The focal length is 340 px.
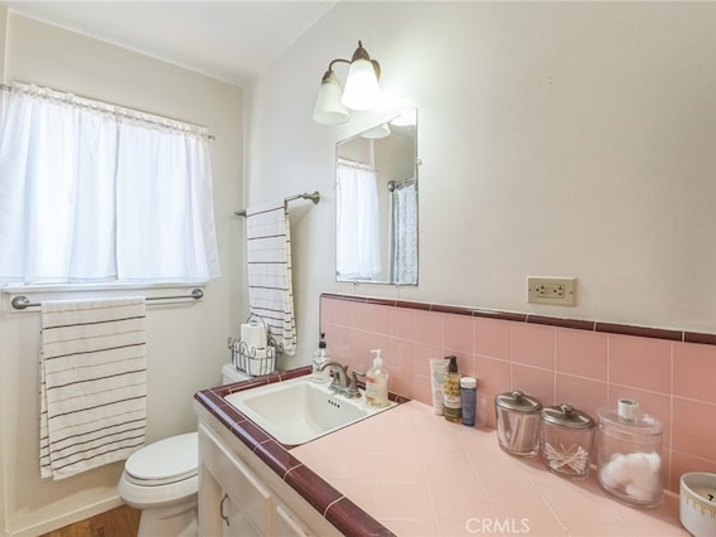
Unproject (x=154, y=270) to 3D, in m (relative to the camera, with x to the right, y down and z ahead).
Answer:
(-1.14, 0.01, 1.87)

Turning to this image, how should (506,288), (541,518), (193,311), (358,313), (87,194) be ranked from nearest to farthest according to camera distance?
(541,518), (506,288), (358,313), (87,194), (193,311)

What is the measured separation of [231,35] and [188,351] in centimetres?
178

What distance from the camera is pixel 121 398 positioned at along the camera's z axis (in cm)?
174

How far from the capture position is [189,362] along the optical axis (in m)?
2.06

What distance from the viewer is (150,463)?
149 centimetres

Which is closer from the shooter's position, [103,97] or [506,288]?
[506,288]

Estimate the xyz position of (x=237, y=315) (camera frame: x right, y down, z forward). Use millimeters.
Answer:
(-805, 315, 2258)

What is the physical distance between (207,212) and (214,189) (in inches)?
6.9

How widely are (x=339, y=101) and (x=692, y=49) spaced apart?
0.99m

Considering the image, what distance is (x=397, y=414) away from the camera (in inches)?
43.6

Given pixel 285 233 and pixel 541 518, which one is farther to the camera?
pixel 285 233

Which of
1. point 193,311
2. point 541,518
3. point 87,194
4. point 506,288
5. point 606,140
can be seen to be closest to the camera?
point 541,518

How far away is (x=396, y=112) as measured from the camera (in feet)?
4.24

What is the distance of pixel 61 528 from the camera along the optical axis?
5.32ft

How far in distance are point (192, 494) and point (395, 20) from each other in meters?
2.07

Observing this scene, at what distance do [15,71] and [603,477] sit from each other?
2.61 meters

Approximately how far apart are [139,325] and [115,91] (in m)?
1.26

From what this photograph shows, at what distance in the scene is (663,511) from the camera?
685mm

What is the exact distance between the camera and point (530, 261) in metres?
0.96

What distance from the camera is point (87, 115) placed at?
168 cm

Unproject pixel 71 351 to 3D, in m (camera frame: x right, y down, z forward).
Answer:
(-1.38, 0.40, 1.60)

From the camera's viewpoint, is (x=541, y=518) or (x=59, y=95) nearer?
(x=541, y=518)
